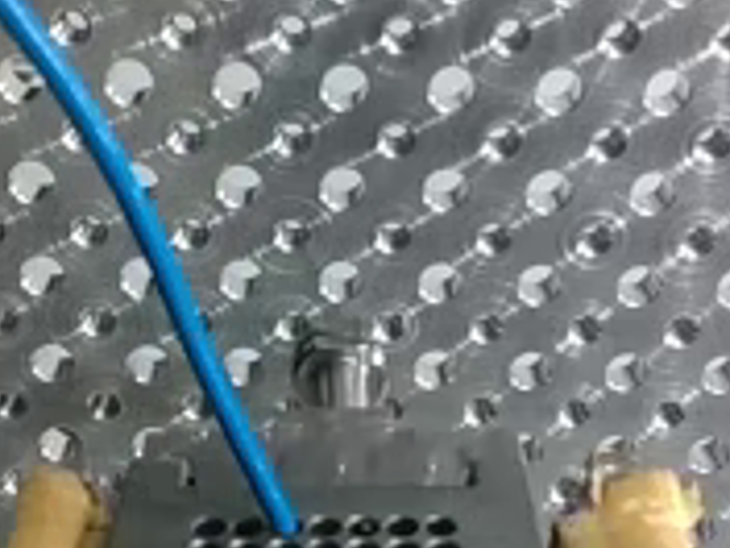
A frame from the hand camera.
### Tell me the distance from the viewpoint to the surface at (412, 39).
Approximately 0.231 m.

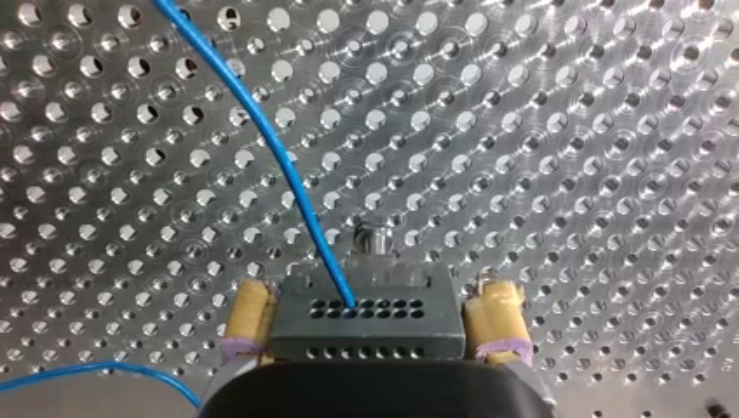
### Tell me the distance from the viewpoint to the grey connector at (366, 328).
Approximately 0.120 m.

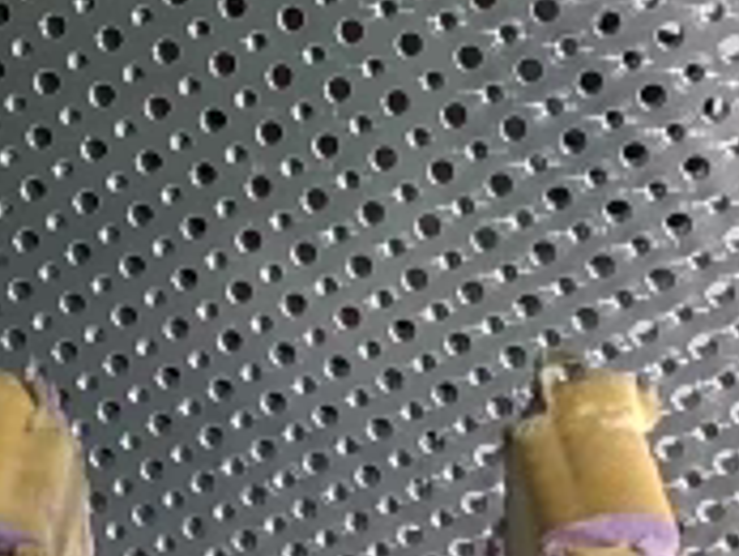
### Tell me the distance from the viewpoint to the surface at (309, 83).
Approximately 0.430 m.

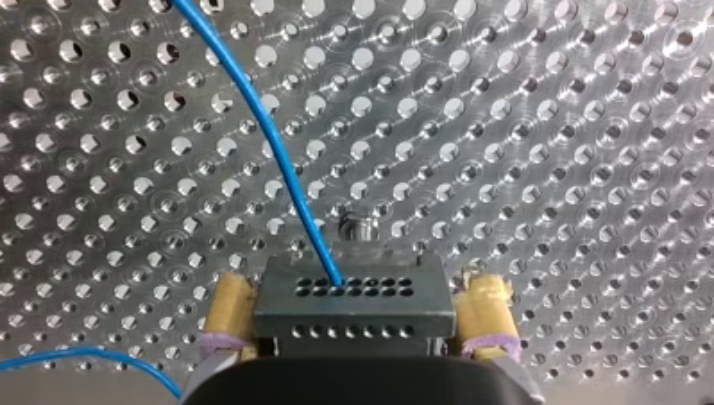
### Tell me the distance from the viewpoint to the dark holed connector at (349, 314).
Approximately 0.119 m.

